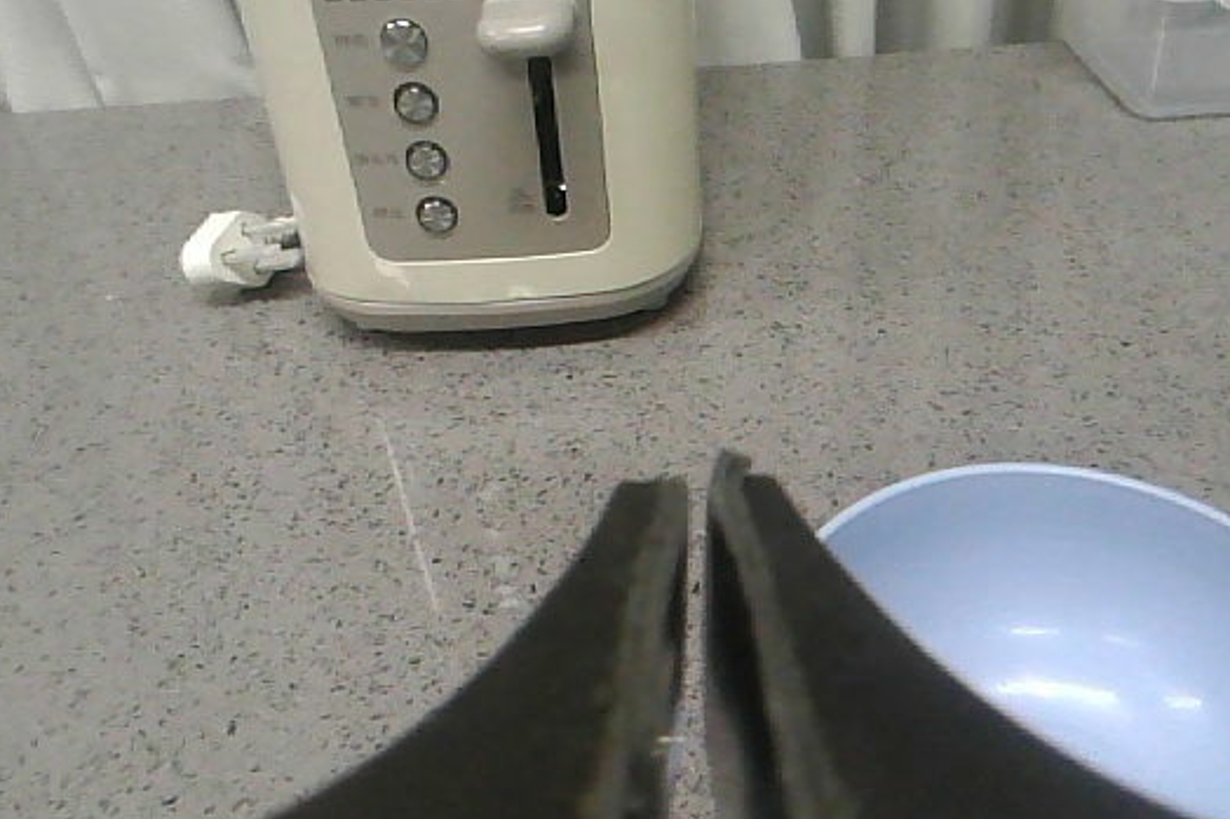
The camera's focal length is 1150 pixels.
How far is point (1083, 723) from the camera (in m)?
0.284
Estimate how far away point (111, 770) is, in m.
0.292
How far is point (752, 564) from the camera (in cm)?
9.7
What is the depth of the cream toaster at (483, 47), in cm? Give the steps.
Actual size ≈ 14.0 cm
Edge pixels: (255, 56), (694, 40)
Size in pixels = √((694 − 255)² + (56 − 40)²) = 439 px
Distance from the camera = focal length × actual size ÷ size in pixels = 1150 × 14.0 ÷ 439 = 36.7 cm
